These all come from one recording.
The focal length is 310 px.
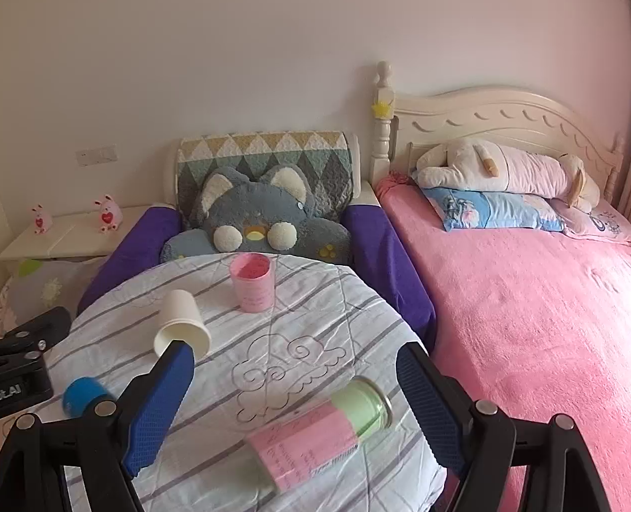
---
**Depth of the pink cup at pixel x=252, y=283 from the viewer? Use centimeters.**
42.2

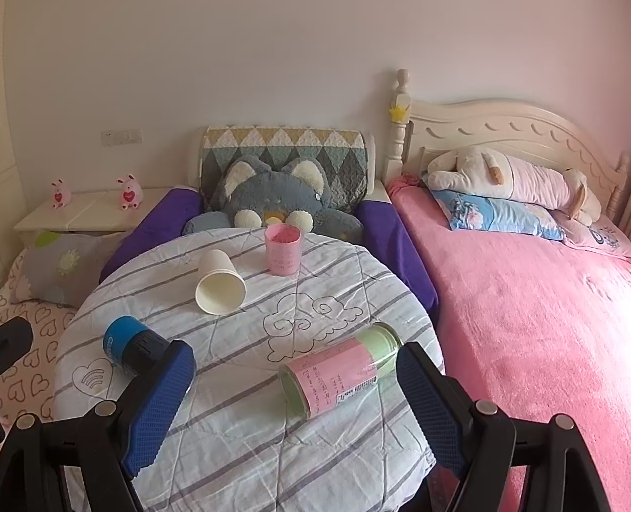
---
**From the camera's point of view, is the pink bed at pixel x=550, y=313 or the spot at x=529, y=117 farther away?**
spot at x=529, y=117

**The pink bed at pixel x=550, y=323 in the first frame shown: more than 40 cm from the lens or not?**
Yep

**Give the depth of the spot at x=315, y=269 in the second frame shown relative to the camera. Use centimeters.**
54.5

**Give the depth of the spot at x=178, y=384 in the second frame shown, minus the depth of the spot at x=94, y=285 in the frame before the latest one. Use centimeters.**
-60.7

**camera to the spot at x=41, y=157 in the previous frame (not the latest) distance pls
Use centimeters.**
112.9

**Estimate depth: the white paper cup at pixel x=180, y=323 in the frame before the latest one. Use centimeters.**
34.1

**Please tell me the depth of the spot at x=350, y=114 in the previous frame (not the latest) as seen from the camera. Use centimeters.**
120.4

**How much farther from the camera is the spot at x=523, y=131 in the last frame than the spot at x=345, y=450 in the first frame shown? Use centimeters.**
96.7

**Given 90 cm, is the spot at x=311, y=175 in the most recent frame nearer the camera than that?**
Nope

